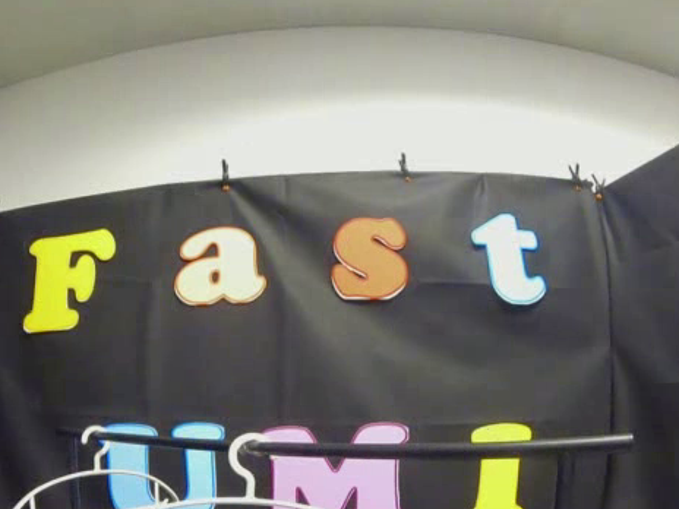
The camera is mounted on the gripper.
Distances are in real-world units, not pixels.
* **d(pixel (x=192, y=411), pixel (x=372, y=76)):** 65.1 inches
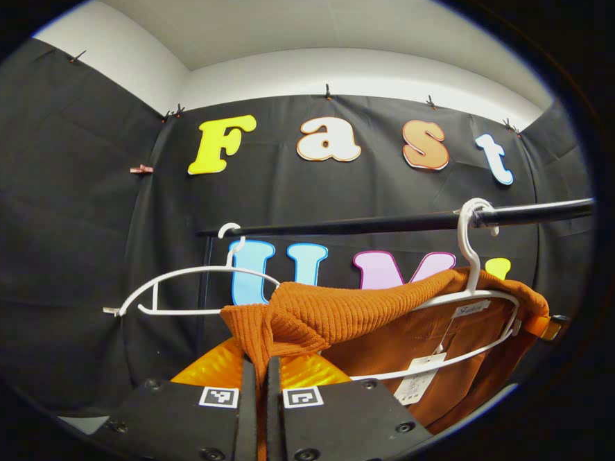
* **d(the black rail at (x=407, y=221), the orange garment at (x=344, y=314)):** 5.2 inches
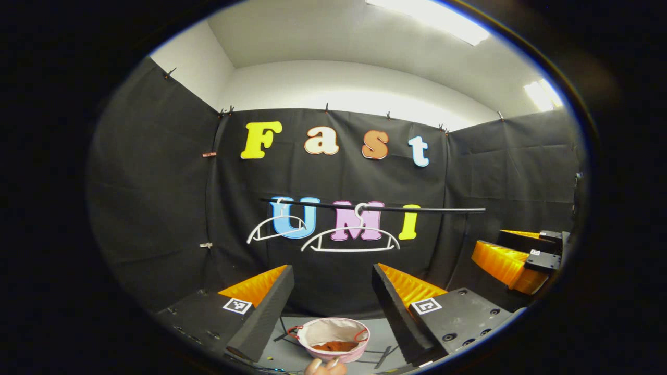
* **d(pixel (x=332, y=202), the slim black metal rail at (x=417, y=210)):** 26.2 inches
